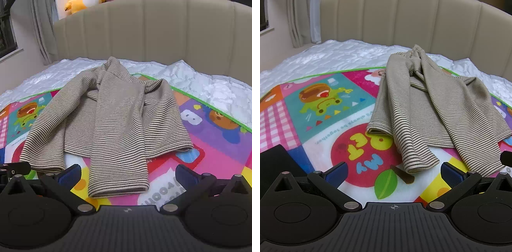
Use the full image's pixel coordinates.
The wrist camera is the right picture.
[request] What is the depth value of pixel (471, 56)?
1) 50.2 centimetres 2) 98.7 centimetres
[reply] 1)
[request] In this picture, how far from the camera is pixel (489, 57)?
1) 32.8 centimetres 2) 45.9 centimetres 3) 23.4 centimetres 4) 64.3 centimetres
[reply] 2)
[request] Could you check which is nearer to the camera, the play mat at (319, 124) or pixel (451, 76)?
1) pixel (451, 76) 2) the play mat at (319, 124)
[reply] 2)
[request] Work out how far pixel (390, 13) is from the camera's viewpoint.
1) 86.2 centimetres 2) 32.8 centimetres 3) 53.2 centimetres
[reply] 3)
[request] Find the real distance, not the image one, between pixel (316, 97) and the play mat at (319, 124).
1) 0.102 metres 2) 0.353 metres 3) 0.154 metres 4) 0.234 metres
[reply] 1)
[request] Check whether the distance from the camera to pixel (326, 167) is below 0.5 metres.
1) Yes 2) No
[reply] 1)
